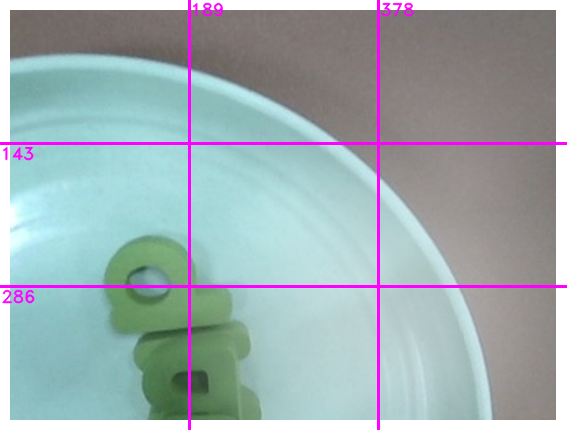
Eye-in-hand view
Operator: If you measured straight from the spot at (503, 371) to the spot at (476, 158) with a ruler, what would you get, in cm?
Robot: 6.2 centimeters
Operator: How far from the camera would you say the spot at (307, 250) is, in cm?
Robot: 16.9 centimeters
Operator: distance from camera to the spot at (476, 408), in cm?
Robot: 16.0 centimeters
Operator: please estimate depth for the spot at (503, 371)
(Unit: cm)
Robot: 18.5 centimeters
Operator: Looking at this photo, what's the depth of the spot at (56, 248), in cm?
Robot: 16.7 centimeters
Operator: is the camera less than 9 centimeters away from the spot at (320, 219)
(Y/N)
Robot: N
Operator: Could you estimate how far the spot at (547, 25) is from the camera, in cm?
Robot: 16.8 centimeters
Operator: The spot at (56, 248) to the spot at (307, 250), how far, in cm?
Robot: 6.7 centimeters
